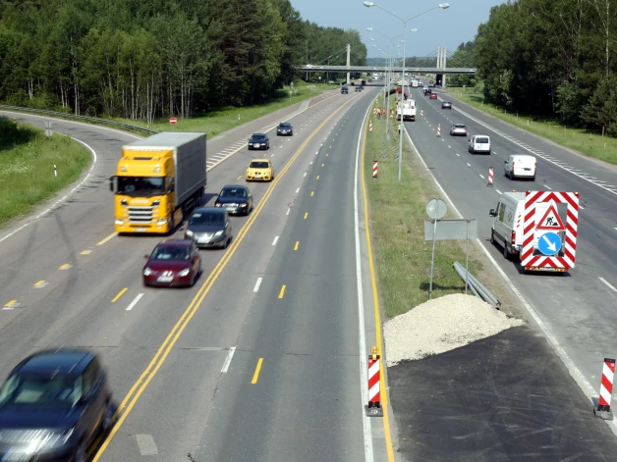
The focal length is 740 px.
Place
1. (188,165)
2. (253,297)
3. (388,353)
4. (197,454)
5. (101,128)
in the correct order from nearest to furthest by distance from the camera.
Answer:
(197,454), (388,353), (253,297), (188,165), (101,128)

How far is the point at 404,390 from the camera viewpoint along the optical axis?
1653 centimetres

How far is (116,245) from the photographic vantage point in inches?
1192

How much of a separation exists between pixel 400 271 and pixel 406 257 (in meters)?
2.18

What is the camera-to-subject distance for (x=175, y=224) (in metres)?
33.0

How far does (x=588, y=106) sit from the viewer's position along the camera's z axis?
79915mm

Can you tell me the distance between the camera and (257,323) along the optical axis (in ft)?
69.1

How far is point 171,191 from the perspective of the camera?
106 feet

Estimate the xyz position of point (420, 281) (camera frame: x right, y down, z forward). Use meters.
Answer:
(3.88, 1.73, 25.55)

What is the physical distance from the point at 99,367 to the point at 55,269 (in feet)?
44.0

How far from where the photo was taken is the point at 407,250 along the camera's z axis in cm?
2983

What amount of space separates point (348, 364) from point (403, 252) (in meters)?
11.9

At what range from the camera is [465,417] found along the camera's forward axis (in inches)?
591

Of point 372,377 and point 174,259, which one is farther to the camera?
point 174,259

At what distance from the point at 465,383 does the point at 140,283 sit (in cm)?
1214

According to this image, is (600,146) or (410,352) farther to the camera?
(600,146)

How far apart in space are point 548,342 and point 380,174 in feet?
107

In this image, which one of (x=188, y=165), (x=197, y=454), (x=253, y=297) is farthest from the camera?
(x=188, y=165)

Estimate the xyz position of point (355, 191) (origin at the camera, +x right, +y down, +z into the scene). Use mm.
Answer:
(2853, -2404, 45316)

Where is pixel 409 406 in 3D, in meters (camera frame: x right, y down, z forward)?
(2.13, 3.72, 15.68)

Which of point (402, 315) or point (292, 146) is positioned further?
point (292, 146)

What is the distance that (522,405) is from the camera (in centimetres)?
1565

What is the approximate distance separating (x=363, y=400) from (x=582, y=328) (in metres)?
8.54
